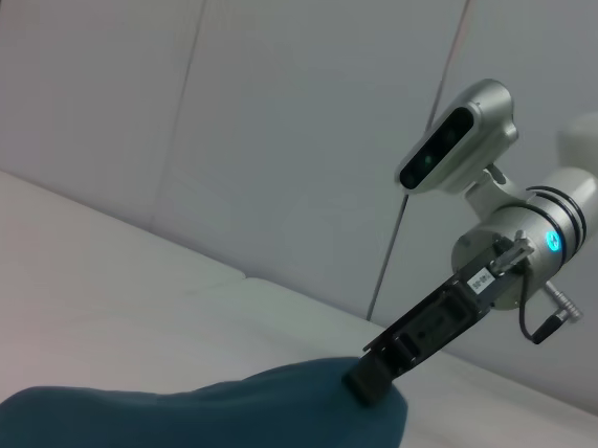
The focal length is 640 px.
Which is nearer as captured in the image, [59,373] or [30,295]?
[59,373]

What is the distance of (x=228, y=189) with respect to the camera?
3.183 ft

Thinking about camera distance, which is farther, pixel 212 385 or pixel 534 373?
pixel 534 373

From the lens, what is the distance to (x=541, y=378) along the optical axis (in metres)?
0.820

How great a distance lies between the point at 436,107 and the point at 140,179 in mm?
480

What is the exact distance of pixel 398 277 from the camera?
0.879 metres

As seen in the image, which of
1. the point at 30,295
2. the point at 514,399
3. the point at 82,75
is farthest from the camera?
the point at 82,75

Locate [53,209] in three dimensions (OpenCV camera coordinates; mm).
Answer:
(-373, -22, 979)

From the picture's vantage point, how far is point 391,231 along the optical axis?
88.0 centimetres

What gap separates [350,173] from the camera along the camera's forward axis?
896 mm

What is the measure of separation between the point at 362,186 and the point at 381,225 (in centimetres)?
6.0

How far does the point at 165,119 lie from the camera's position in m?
1.004

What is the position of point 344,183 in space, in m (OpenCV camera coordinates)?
(0.064, -0.057, 0.901)

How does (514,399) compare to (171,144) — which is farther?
(171,144)

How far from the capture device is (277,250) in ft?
3.102

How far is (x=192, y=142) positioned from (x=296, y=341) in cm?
40.3

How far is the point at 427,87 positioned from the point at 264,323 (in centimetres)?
38.0

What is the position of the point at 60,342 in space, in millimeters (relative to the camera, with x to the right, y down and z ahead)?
(-205, 102, 554)

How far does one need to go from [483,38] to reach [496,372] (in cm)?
43.2

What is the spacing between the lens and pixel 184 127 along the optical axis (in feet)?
3.254

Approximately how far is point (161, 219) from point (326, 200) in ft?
0.920

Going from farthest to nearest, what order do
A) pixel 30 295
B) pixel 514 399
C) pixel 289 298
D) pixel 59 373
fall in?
pixel 289 298 → pixel 514 399 → pixel 30 295 → pixel 59 373

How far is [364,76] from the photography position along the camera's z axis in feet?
2.886
